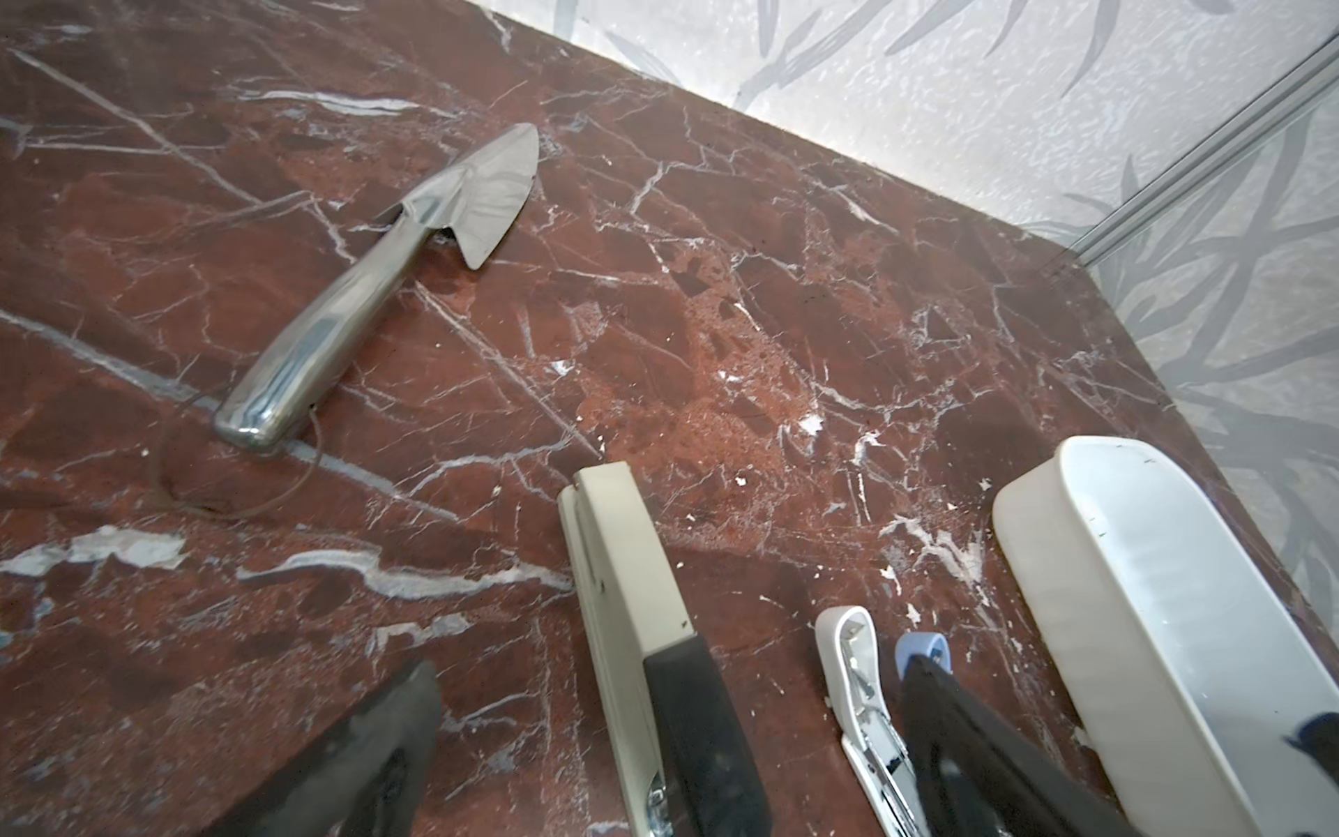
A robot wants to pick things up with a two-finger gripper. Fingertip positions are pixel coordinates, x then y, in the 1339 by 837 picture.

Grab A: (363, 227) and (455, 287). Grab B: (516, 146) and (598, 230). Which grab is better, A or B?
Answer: A

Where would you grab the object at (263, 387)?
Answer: [[366, 229], [449, 287]]

